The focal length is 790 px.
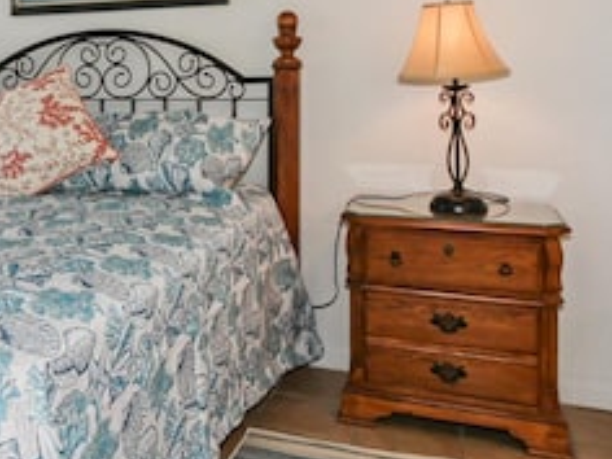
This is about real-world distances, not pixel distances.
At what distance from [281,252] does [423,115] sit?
753 millimetres

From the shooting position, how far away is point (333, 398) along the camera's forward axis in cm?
300

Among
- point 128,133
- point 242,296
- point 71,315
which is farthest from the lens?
point 128,133

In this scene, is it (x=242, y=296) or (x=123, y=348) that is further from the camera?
(x=242, y=296)

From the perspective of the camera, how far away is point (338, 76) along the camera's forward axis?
312 centimetres

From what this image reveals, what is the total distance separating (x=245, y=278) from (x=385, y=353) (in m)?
0.59

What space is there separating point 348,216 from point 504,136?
738mm

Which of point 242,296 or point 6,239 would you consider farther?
point 242,296

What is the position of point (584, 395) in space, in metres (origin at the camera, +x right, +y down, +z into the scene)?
(0.91, 0.54, 3.18)

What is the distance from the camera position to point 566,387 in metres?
3.19

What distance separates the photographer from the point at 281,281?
2.83m

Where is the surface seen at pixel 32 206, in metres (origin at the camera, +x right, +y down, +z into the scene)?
(-0.85, -0.06, 2.38)

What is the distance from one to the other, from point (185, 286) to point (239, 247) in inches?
19.7

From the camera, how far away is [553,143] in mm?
3042

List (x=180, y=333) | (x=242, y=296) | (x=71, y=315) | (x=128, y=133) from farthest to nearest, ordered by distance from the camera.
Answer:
(x=128, y=133) → (x=242, y=296) → (x=180, y=333) → (x=71, y=315)

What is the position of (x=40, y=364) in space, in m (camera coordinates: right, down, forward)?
(-0.42, 0.21, 1.22)

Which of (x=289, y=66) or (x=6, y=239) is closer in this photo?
(x=6, y=239)

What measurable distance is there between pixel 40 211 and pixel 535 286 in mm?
1488

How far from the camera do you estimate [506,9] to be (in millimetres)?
2995

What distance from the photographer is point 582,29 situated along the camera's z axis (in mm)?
2962

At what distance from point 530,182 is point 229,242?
4.16ft

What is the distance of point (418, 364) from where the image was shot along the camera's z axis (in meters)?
2.74

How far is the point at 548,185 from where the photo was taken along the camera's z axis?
10.1 ft
